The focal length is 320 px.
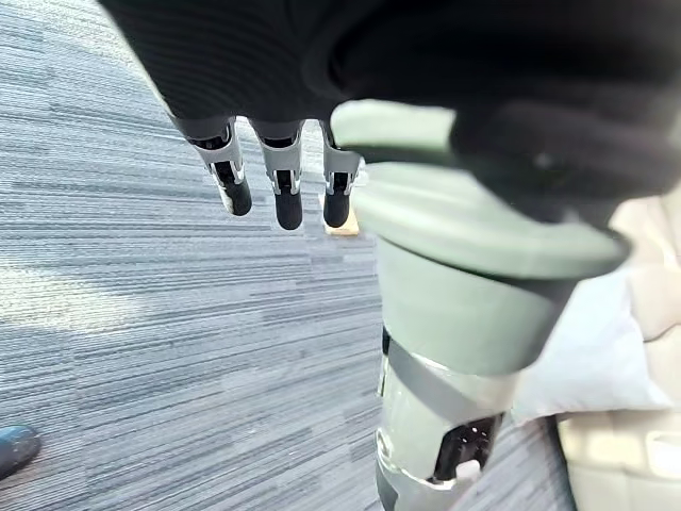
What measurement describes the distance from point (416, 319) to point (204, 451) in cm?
62.4

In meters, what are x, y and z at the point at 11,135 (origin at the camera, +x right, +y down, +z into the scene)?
(-0.518, -0.198, 0.486)

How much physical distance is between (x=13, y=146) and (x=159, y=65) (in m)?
0.654

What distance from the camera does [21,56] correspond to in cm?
50.4

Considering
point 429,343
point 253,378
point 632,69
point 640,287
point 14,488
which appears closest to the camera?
point 632,69

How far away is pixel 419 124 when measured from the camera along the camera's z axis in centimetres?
5.0

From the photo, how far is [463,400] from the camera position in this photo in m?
0.064

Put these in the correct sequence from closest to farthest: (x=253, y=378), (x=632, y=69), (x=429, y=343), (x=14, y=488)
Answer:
(x=632, y=69) → (x=429, y=343) → (x=14, y=488) → (x=253, y=378)

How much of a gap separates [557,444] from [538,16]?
5.196ft

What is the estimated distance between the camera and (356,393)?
737 millimetres

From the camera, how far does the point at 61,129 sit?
1.709 feet

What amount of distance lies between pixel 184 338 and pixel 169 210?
234 mm

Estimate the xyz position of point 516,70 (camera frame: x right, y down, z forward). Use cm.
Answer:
(2.3, -2.6, 4.4)

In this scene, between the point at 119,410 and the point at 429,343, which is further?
the point at 119,410

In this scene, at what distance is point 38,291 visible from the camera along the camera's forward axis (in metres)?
0.469

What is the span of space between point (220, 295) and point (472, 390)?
0.613 metres

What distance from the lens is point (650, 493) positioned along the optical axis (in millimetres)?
965

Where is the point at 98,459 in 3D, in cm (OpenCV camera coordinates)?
(-36.4, 28.3, 46.5)

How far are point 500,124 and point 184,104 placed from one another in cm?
6.9

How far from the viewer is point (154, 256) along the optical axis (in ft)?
1.856

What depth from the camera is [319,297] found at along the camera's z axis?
0.735m

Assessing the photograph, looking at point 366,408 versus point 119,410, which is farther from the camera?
point 366,408

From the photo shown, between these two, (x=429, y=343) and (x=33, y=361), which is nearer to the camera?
(x=429, y=343)
